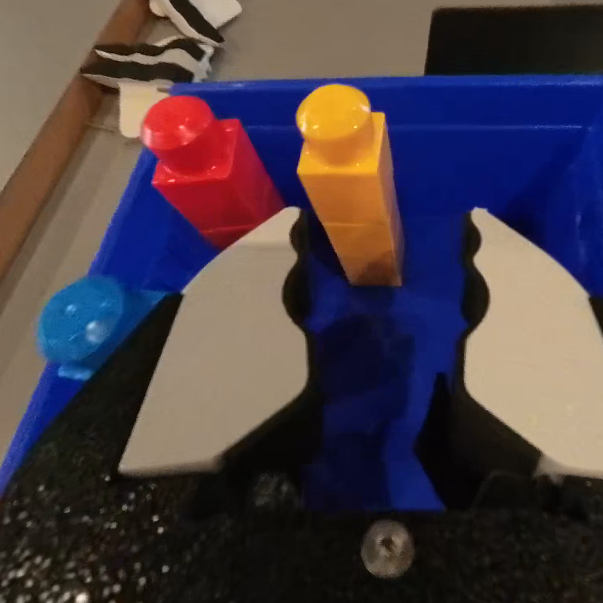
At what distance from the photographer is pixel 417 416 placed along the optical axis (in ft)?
0.758

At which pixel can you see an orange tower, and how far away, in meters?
[349,190], 0.169 meters

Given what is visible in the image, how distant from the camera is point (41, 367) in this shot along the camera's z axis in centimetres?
30.9

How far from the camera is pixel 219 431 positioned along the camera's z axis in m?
0.072

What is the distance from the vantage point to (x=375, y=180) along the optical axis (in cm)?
16.1

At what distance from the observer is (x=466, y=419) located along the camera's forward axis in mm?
71

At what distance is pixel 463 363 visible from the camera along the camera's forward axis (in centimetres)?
7.5

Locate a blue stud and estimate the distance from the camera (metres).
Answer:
(80, 326), 0.139 metres

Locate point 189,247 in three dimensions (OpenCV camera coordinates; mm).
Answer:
(-54, -30, 236)

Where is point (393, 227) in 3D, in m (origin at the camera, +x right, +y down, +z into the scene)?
(0.045, -0.036, 0.201)

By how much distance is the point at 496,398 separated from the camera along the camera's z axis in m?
0.069

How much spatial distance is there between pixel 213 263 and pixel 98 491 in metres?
0.051

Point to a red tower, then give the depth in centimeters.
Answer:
(205, 173), 17.6 centimeters

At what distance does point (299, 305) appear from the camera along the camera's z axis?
0.349 ft
